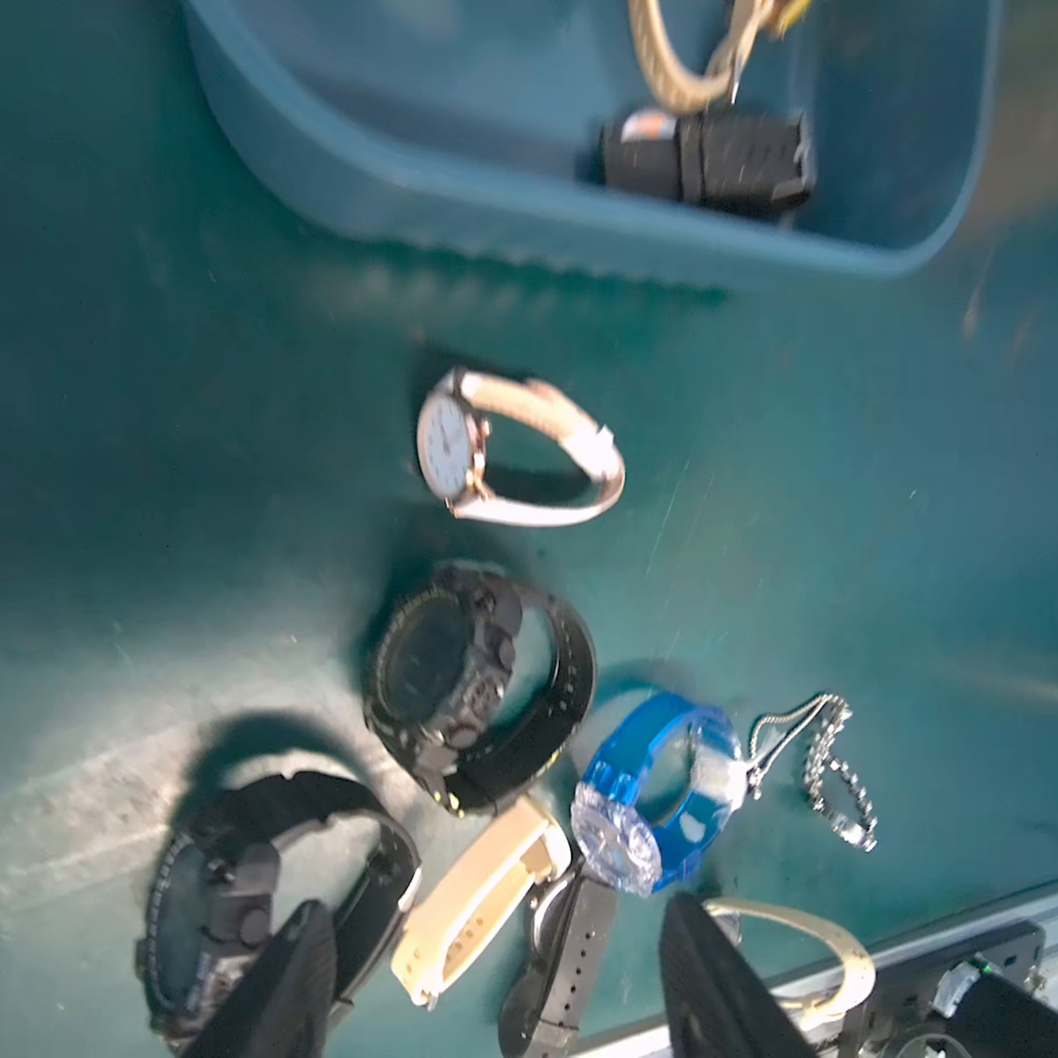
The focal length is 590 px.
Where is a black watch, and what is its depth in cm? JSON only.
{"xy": [444, 655], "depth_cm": 16.6}
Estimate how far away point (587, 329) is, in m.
0.213
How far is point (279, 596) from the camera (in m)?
0.181
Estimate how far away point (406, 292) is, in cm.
18.4
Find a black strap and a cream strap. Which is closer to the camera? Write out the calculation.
Black strap: pixel (544, 1008), depth ≈ 22.0 cm
Cream strap: pixel (515, 857), depth ≈ 18.9 cm
Compare the depths: 18.9 < 22.0
Closer: cream strap
